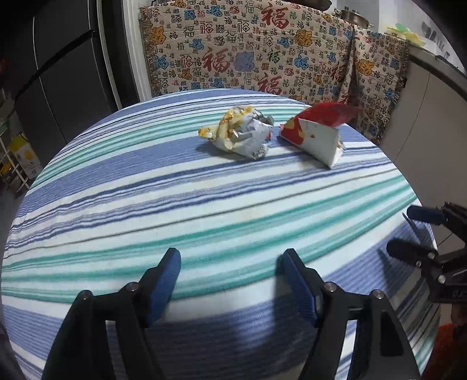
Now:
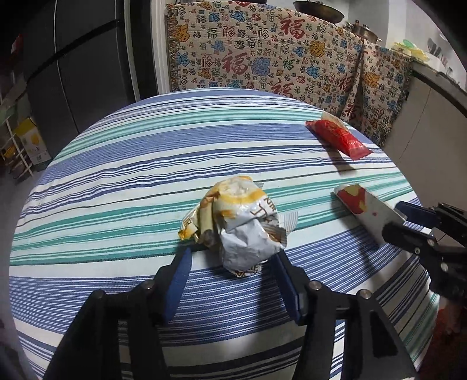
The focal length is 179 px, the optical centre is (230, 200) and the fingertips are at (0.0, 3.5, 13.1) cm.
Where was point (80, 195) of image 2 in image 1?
[42, 233]
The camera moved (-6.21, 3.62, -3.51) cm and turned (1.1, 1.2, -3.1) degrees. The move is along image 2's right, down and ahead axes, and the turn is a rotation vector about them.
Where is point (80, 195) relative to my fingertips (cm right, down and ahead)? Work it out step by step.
Same point in image 1: (42, 233)
Lens distortion: too large to triangulate
Depth ≈ 15.0 cm
Right of the camera ≈ -17.1 cm
Down from the camera ≈ -0.5 cm
From the fingertips = (right, down, depth) - fingertips = (-17.1, -0.5, 15.0) - (0.0, 3.5, 13.1) = (-17.1, -4.0, 1.9) cm
Between the fingers? no
